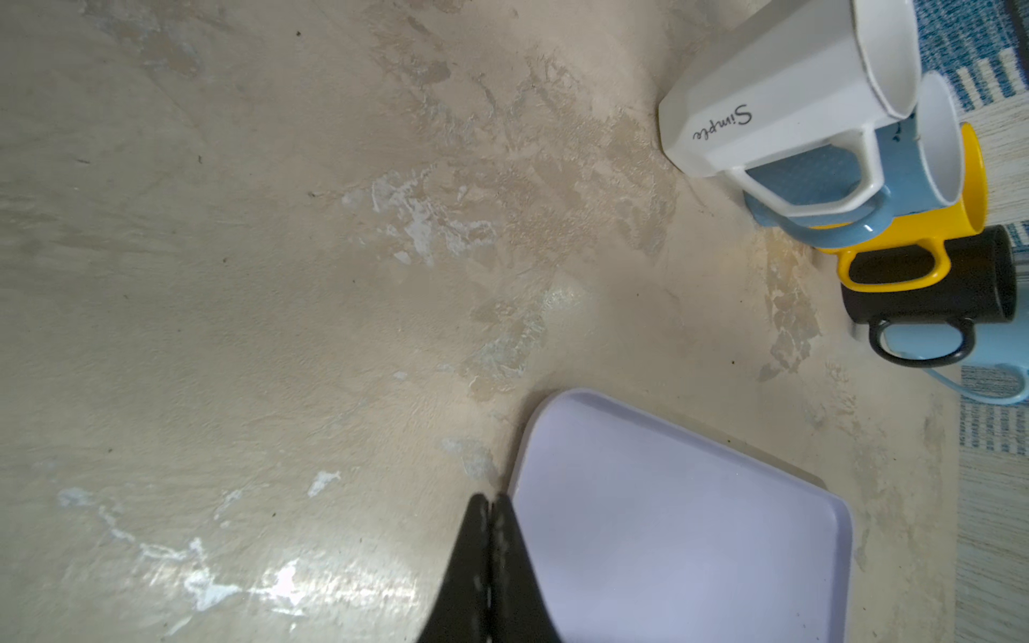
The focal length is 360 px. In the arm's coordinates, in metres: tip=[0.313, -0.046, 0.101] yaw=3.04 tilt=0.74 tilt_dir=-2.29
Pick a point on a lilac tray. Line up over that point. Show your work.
Lilac tray: pixel (684, 543)
Where the gripper would land: (413, 447)
Error right in the picture ~ 0.187 m
Error up in the picture ~ -0.081 m
Picture right, in the arm's axes = (cos(yaw), sin(yaw)) = (cos(3.04), sin(3.04)) = (-0.995, 0.101)
Picture up, in the arm's axes = (-sin(yaw), cos(yaw)) = (-0.101, -0.995)
Move = error right * picture right + error up * picture up = 0.187 * (-0.995, 0.101) + (-0.081) * (-0.101, -0.995) = (-0.178, 0.099) m
New position = tip + move = (0.313, -0.046) + (-0.178, 0.099) = (0.135, 0.053) m
Length of the move = sqrt((-0.178)**2 + 0.099**2) = 0.204 m
Lined up before the move (within 0.02 m)? 0.204 >= 0.02, so no
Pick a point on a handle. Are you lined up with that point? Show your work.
Handle: pixel (859, 141)
Where the gripper would land: (413, 447)
Error right in the picture ~ 0.194 m
Error up in the picture ~ 0.137 m
Picture right, in the arm's axes = (cos(yaw), sin(yaw)) = (cos(3.04), sin(3.04)) = (-0.995, 0.101)
Picture up, in the arm's axes = (-sin(yaw), cos(yaw)) = (-0.101, -0.995)
Move = error right * picture right + error up * picture up = 0.194 * (-0.995, 0.101) + 0.137 * (-0.101, -0.995) = (-0.207, -0.117) m
New position = tip + move = (0.313, -0.046) + (-0.207, -0.117) = (0.106, -0.163) m
Length of the move = sqrt((-0.207)**2 + (-0.117)**2) = 0.238 m
Lined up (within 0.02 m)? 0.238 >= 0.02, so no
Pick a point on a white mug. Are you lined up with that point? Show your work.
White mug: pixel (812, 74)
Where the gripper would land: (413, 447)
Error right in the picture ~ 0.162 m
Error up in the picture ~ 0.163 m
Picture right, in the arm's axes = (cos(yaw), sin(yaw)) = (cos(3.04), sin(3.04)) = (-0.995, 0.101)
Picture up, in the arm's axes = (-sin(yaw), cos(yaw)) = (-0.101, -0.995)
Move = error right * picture right + error up * picture up = 0.162 * (-0.995, 0.101) + 0.163 * (-0.101, -0.995) = (-0.178, -0.146) m
New position = tip + move = (0.313, -0.046) + (-0.178, -0.146) = (0.135, -0.192) m
Length of the move = sqrt((-0.178)**2 + (-0.146)**2) = 0.230 m
Lined up (within 0.02 m)? 0.230 >= 0.02, so no
